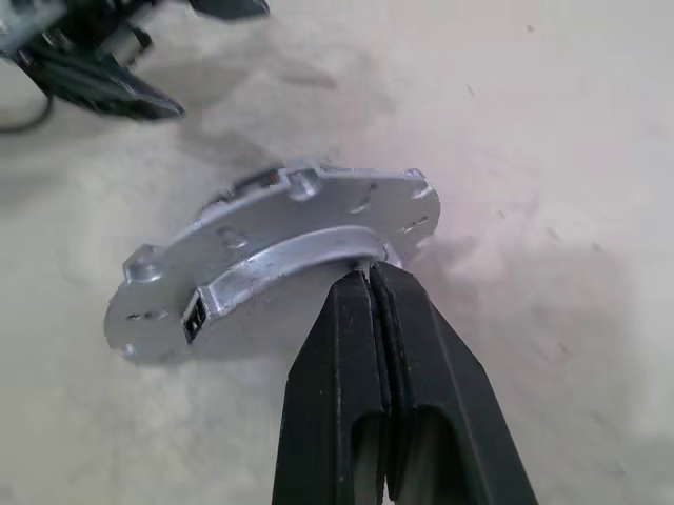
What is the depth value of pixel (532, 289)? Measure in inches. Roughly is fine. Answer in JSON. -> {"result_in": 8}
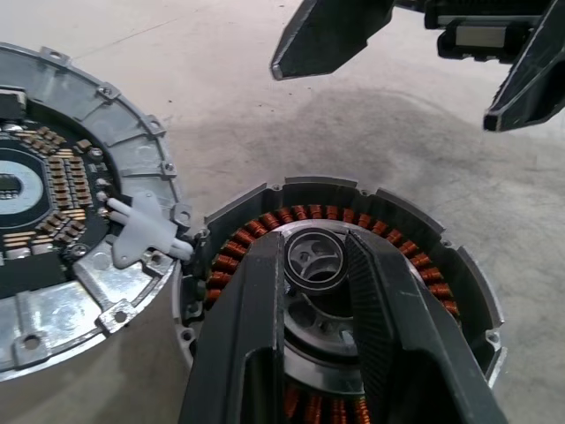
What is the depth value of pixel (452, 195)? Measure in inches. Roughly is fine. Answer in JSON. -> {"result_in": 7}
